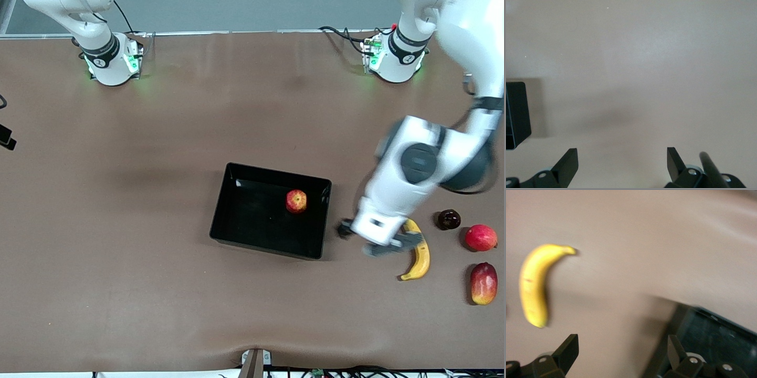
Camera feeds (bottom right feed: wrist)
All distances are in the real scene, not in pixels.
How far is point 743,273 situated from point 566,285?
1.343 feet

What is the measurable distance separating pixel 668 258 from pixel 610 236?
14.0 cm

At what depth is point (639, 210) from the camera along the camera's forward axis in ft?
1.115

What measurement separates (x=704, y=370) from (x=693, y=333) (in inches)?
10.85

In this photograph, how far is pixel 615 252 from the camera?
34.5cm

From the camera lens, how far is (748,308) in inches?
13.86

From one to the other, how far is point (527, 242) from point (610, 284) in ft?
0.697

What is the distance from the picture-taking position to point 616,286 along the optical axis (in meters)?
0.349

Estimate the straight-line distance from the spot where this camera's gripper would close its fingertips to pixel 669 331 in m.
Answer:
0.188

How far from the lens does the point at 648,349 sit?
358mm

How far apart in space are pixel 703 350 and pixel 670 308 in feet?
0.421

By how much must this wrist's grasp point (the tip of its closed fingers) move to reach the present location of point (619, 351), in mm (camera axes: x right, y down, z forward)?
(-21, 93, 194)

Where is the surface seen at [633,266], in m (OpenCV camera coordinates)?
(0.002, -0.043, 0.347)

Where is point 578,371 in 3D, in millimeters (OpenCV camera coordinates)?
(-130, 205, 361)

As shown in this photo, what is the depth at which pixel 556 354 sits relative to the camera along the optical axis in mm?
115

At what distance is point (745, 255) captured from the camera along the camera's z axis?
345 mm

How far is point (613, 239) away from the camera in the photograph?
13.51 inches

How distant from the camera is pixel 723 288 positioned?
0.350 meters

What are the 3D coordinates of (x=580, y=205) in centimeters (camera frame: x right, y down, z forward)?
(-11.8, -18.1, 33.9)

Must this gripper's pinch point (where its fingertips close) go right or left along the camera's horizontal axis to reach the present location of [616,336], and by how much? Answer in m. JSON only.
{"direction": "left", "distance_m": 0.027}

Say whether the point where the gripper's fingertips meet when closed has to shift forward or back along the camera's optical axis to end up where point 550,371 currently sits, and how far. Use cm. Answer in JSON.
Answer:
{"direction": "back", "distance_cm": 7.7}

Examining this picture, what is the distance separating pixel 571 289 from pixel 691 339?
0.300 m
